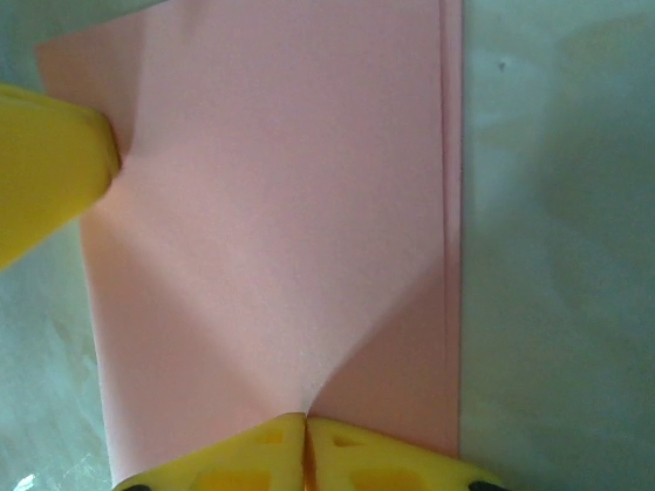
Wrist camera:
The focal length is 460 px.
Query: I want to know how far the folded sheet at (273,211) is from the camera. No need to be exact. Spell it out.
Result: eight centimetres
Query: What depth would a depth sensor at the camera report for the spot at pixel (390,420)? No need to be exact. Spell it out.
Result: eight centimetres
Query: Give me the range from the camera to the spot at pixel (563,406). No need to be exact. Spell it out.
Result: six centimetres
